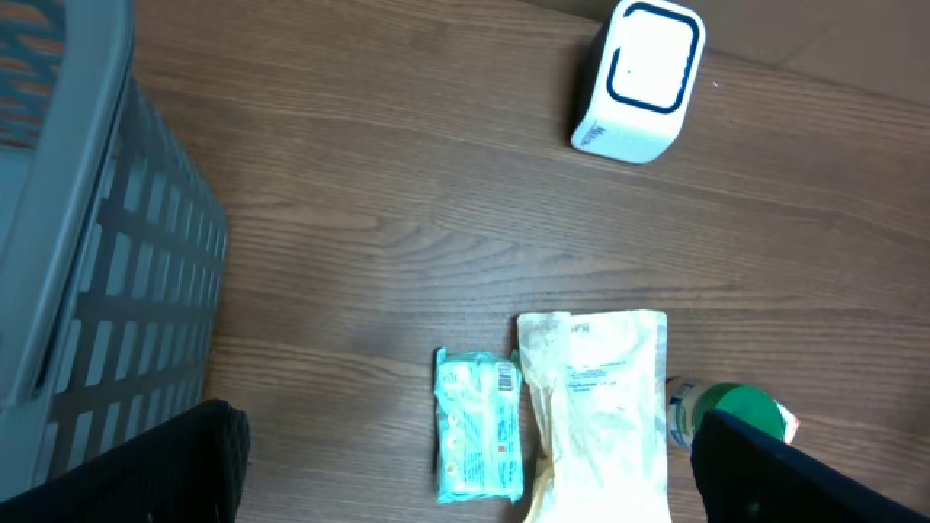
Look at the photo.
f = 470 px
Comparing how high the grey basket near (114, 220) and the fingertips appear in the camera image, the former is higher.
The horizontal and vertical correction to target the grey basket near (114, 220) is 0.138 meters left and 0.006 meters up.
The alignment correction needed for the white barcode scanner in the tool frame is 0.158 meters right and 0.062 meters up.
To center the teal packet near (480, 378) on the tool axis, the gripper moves 0.011 meters right and 0.194 meters down.
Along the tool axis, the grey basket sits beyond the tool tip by 0.101 meters.
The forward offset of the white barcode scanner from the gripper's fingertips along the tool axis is 0.385 meters.
